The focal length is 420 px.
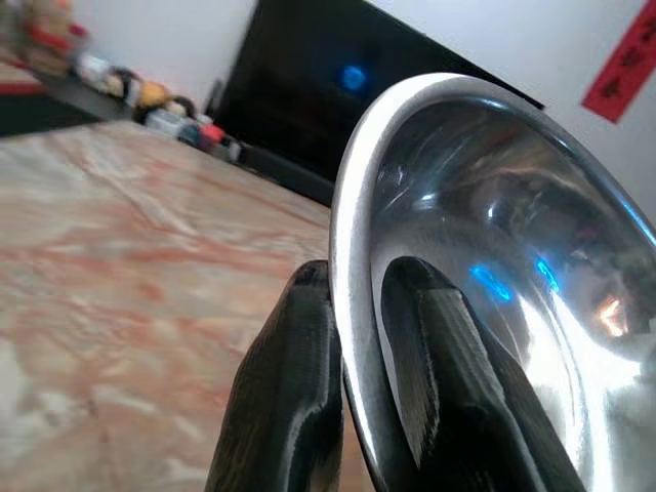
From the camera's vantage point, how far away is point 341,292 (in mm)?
76

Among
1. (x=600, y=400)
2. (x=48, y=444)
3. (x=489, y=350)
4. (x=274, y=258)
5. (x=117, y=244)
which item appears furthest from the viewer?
(x=274, y=258)

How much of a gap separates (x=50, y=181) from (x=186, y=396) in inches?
13.11

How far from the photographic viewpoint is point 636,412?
0.159 meters

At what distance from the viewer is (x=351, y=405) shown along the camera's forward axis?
0.068m

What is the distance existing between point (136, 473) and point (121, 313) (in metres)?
0.138

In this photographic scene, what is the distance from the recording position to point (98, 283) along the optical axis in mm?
344

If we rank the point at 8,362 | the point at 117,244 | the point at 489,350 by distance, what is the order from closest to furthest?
the point at 489,350, the point at 8,362, the point at 117,244

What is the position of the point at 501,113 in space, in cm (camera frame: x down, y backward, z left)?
(-4.7, -14.5, -5.9)

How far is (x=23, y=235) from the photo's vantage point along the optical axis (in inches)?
14.06

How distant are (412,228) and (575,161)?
76 mm

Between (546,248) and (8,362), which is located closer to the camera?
(546,248)

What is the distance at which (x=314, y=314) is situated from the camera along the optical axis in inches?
2.76

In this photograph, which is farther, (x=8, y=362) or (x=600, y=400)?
(x=8, y=362)

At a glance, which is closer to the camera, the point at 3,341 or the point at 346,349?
the point at 346,349

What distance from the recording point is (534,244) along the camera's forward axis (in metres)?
0.182

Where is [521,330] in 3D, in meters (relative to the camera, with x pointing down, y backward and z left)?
(0.035, -0.171, -0.078)

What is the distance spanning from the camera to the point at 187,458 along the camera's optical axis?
243 mm

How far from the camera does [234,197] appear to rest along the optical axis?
70.4 centimetres

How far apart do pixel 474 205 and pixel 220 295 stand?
300 millimetres

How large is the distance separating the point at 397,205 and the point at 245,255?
392mm

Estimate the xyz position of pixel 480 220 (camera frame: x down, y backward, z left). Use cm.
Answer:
(-1.1, -17.4, -6.2)

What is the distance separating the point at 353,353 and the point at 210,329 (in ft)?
1.016
